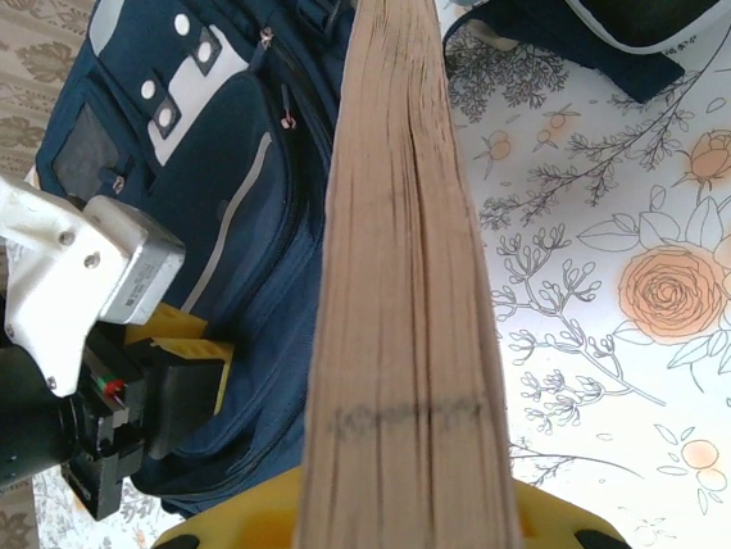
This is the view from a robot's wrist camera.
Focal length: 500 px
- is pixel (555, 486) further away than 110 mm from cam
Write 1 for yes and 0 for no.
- 1
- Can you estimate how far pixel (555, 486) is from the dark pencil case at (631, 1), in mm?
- around 205 mm
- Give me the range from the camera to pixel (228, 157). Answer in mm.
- around 304 mm
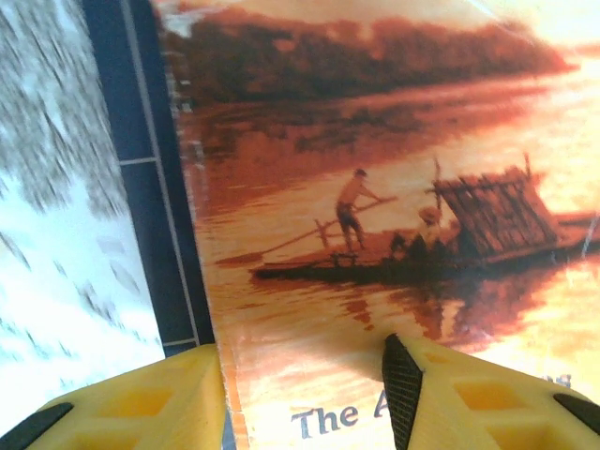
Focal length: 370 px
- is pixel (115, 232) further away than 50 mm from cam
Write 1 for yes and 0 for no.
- 1
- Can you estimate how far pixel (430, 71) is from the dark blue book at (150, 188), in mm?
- around 72 mm
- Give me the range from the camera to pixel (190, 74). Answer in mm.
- around 65 mm
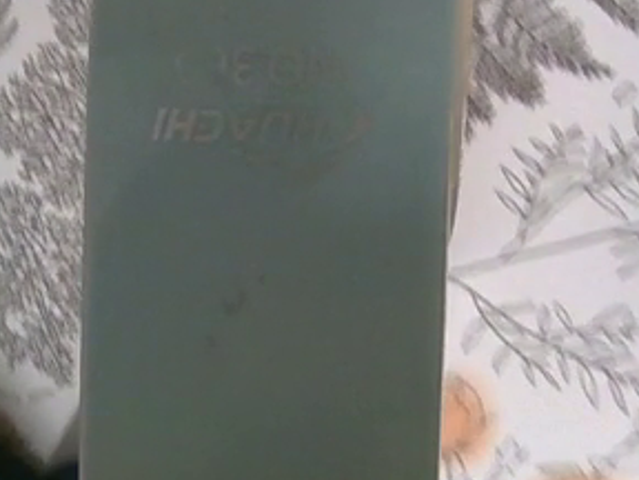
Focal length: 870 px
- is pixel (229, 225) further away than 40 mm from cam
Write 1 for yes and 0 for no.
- 1
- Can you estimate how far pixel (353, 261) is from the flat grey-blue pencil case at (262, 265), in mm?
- around 7 mm
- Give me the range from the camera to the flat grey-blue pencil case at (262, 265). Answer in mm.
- around 72 mm
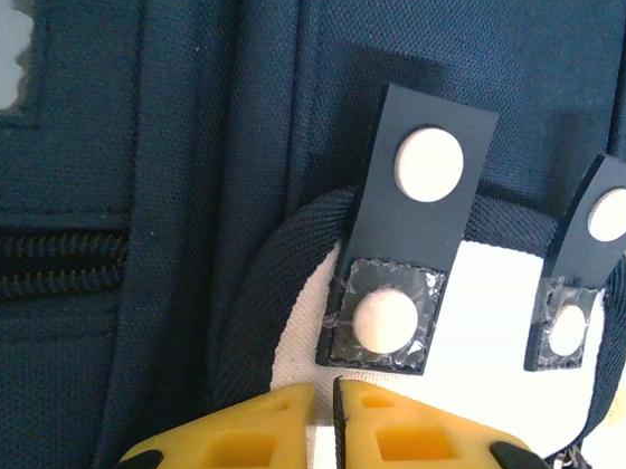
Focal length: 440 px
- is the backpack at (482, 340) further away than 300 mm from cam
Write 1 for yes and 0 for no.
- 0
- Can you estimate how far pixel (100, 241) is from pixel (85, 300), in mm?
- around 11 mm
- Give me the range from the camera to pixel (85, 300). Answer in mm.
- around 80 mm
